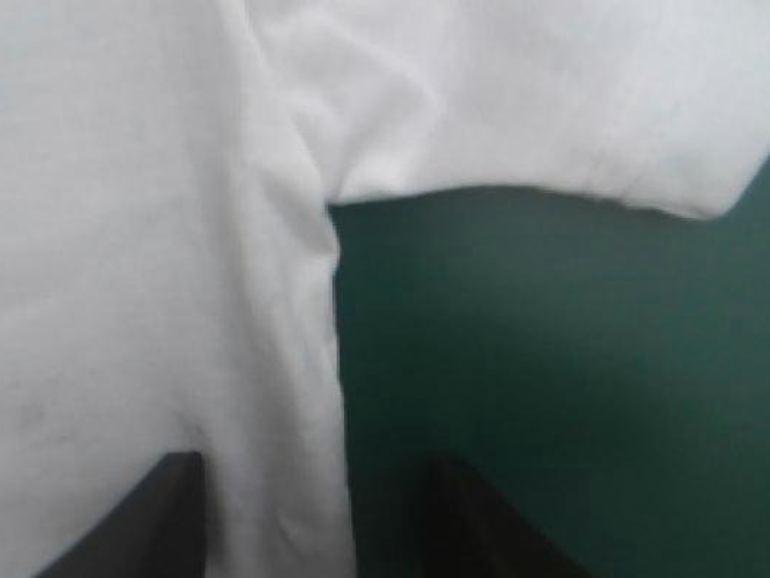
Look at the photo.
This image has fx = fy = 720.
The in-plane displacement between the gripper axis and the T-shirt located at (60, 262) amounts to 41 millimeters to the left and 40 millimeters up.
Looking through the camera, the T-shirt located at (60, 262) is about 117 millimeters away.
